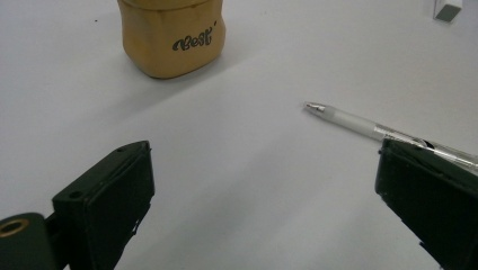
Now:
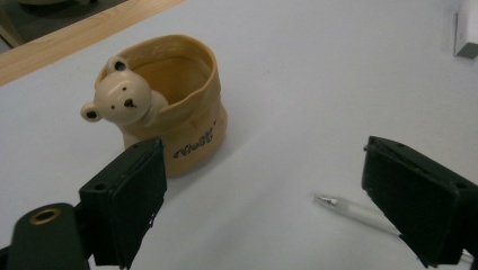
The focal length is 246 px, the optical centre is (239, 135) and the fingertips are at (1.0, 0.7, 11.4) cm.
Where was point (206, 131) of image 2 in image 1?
[207, 28]
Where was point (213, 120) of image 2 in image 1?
[214, 20]
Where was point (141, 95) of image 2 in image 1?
out of view
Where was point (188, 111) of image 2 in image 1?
out of view
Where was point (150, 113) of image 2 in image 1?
out of view
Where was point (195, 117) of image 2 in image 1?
[198, 1]
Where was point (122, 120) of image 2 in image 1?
out of view
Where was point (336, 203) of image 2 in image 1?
[323, 109]
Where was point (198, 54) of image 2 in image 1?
out of view
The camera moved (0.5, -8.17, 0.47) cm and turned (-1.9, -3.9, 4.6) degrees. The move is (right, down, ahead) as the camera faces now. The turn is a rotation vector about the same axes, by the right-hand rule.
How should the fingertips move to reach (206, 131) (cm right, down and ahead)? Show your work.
In image 1: (207, 28)
Lens distortion: small
Without the rotation = (207, 28) rotated by (1.9, 3.9, -4.6) degrees = (215, 21)
Disparity in y = 21 − 131 = -110 px
Pixels from centre = 21 − 135 = -114 px
Depth = (focal length × move down − pixels from centre × move ahead) / disparity = (246 × (-8.17) − (-114) × 0.47) / (-110) = (-2009.82 − (-53.58)) / (-110) = -1956.24 / (-110) = 17.8 cm
Right of the camera = (x − centre x) × depth / focal length = (206 − 239) × 17.8 / 246 = -2.4 cm
Down from the camera = (y − centre y) × depth / focal length = (131 − 135) × 17.8 / 246 = -0.3 cm
From the fingertips = (right, down, depth) − fingertips = (-2.4, -0.3, 17.8) − (1.0, 0.7, 11.4) = (-3.4, -1.0, 6.4) cm
Between the fingers? no
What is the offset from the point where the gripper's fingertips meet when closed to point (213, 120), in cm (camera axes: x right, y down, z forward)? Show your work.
In image 1: (214, 20)
Lens distortion: small
Without the rotation = (214, 20) rotated by (1.9, 3.9, -4.6) degrees = (221, 12)
Disparity in y = 12 − 120 = -108 px
Pixels from centre = 12 − 135 = -123 px
Depth = (focal length × move down − pixels from centre × move ahead) / disparity = (246 × (-8.17) − (-123) × 0.47) / (-108) = (-2009.82 − (-57.81)) / (-108) = -1952.01 / (-108) = 18.1 cm
Right of the camera = (x − centre x) × depth / focal length = (213 − 239) × 18.1 / 246 = -1.9 cm
Down from the camera = (y − centre y) × depth / focal length = (120 − 135) × 18.1 / 246 = -1.1 cm
From the fingertips = (right, down, depth) − fingertips = (-1.9, -1.1, 18.1) − (1.0, 0.7, 11.4) = (-2.9, -1.8, 6.7) cm
Between the fingers? no
